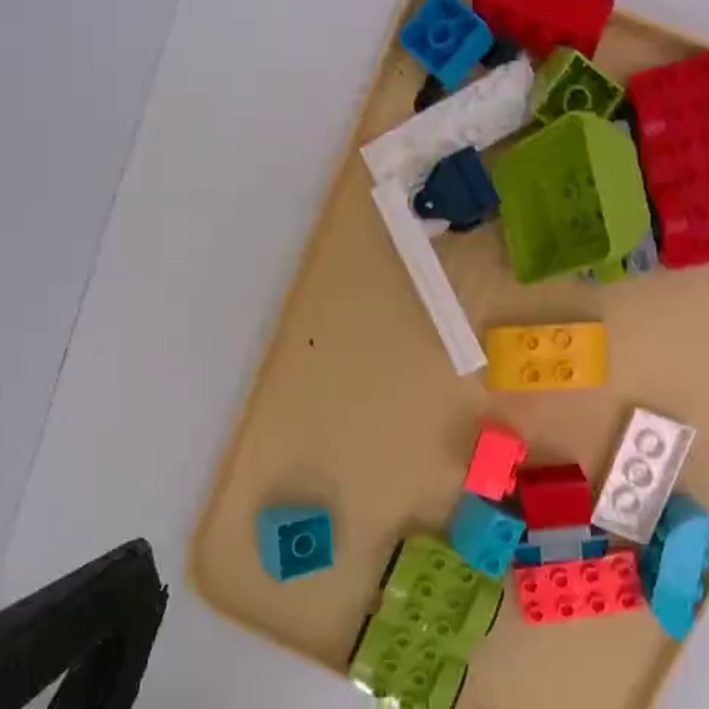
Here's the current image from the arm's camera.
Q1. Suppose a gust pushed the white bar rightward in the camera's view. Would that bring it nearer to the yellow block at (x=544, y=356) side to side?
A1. yes

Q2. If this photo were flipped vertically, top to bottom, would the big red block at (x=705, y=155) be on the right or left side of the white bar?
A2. right

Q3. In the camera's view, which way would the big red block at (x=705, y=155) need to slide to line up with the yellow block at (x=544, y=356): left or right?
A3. left

